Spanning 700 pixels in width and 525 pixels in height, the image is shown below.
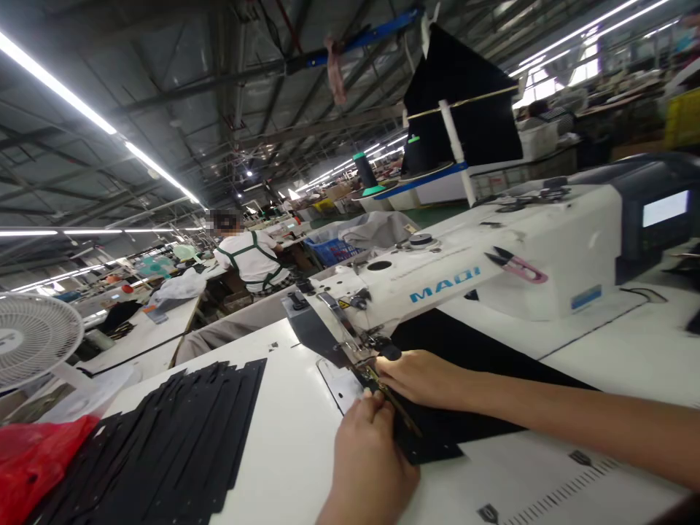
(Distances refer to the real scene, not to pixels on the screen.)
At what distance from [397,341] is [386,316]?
0.214 m

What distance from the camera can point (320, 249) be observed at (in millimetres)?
1593

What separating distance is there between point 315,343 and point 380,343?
0.081 metres

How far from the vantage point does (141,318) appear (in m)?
1.246

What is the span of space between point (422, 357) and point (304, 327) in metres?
0.164

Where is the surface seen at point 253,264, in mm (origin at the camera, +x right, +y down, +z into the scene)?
(-636, 22, 1403)

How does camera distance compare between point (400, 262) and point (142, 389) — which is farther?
point (142, 389)

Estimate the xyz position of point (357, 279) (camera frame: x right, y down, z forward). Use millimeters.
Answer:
(7, 27, 278)

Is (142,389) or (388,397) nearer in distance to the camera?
(388,397)

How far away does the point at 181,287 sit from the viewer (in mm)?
1193

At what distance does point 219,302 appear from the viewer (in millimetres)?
1809

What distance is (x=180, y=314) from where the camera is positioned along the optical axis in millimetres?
1115

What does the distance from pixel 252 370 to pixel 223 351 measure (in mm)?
147

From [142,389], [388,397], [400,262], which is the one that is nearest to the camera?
[400,262]

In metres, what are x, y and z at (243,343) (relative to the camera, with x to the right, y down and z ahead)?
(-0.276, 0.281, 0.545)

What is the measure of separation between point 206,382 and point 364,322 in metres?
0.433

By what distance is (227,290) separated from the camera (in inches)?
87.90

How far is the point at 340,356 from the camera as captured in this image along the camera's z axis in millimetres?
285

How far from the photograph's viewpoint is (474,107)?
0.573 metres

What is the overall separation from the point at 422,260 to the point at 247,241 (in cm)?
134.2

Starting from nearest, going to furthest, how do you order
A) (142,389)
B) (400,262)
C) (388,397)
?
1. (400,262)
2. (388,397)
3. (142,389)

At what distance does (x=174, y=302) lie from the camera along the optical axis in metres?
1.242
